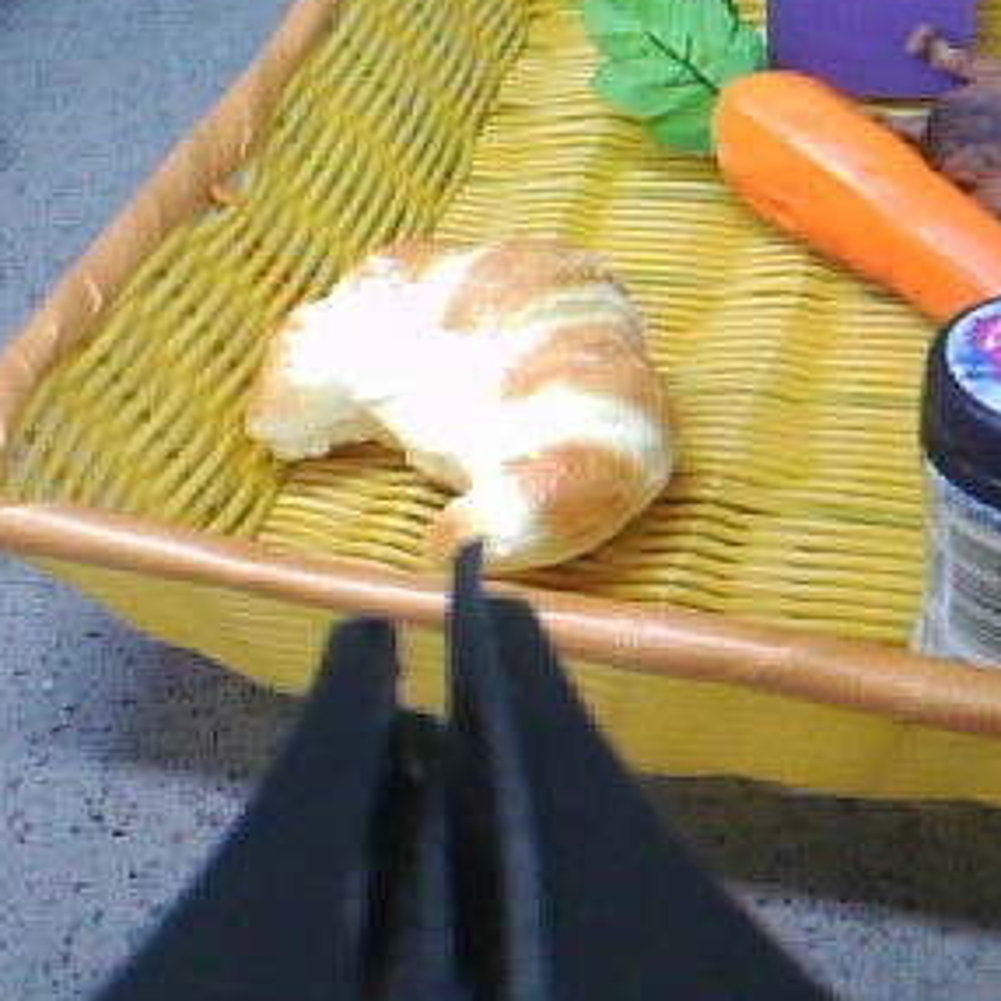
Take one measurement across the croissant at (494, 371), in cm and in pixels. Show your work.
Actual size ≈ 6.1 cm
Opposite edges: (428, 473), (576, 248)
Size in pixels = √((576 - 428)² + (473 - 248)²) = 269 px
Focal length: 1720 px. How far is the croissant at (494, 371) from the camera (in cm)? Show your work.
Distance from the camera = focal length × actual size / size in pixels = 1720 × 6.1 / 269 = 39.0 cm
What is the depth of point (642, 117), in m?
0.509
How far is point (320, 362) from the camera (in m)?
0.388
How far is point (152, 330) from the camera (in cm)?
38.6
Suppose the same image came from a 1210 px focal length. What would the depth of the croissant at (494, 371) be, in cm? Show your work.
Distance from the camera = focal length × actual size / size in pixels = 1210 × 6.1 / 269 = 27.4 cm
